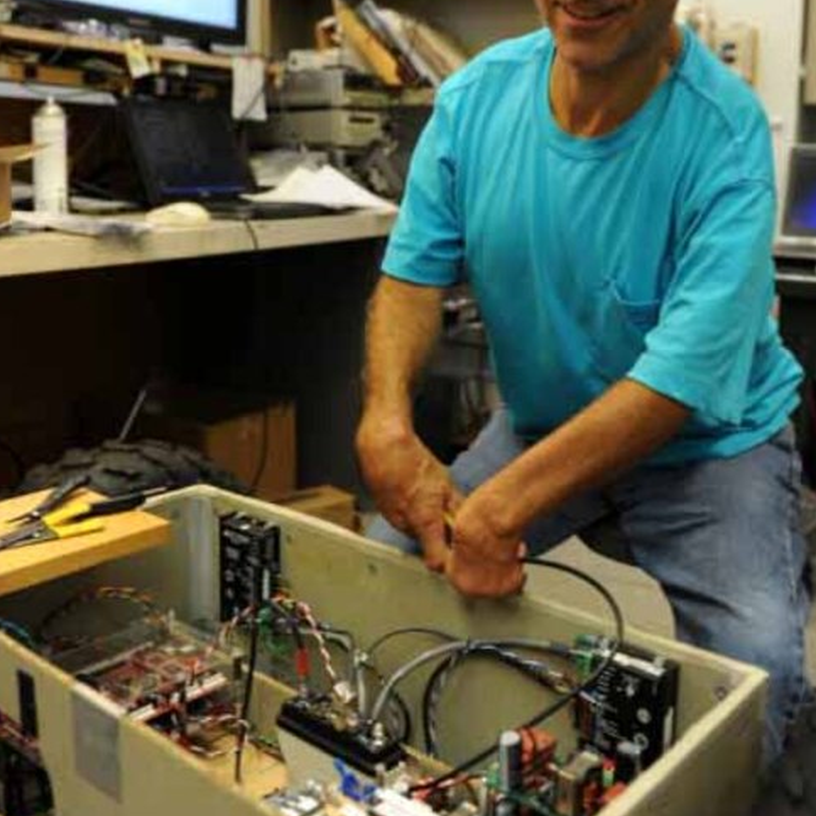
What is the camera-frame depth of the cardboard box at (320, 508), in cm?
230.3
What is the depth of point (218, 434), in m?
2.465
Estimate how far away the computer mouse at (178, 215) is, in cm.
185.2
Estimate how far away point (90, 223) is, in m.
1.645
